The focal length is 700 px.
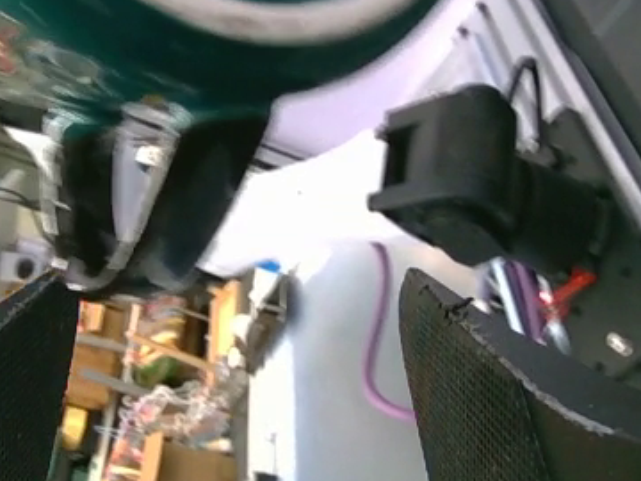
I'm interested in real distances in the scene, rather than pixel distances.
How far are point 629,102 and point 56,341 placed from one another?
1.430ft

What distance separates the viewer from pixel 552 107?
538 mm

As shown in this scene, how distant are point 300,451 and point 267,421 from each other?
112mm

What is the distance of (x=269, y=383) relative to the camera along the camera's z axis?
2.907 feet

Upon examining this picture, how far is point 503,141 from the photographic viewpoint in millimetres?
392

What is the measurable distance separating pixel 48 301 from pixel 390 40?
0.266ft

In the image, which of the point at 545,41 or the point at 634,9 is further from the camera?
the point at 545,41

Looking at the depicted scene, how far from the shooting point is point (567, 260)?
438 mm

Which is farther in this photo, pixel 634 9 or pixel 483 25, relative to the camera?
pixel 483 25

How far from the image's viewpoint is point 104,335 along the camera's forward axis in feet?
13.636

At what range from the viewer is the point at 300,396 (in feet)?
2.609

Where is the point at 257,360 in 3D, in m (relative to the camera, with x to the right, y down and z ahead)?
(-0.085, 0.158, 0.929)

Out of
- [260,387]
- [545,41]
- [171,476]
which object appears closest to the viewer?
[545,41]

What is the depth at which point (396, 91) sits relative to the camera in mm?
753

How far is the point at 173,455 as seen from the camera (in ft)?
10.255

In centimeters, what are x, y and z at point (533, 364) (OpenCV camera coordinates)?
(2.9, 1.7, 10.1)

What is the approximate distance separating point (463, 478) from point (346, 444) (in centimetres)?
57.8

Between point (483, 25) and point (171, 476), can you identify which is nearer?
point (483, 25)

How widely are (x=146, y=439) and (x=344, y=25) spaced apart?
342.7 cm

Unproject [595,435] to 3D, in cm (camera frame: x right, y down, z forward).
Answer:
(2.7, 1.9, 7.3)

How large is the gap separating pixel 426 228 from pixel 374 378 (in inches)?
11.26

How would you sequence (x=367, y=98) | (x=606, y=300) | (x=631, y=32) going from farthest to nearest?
(x=367, y=98), (x=631, y=32), (x=606, y=300)

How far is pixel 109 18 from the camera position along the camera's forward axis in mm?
70
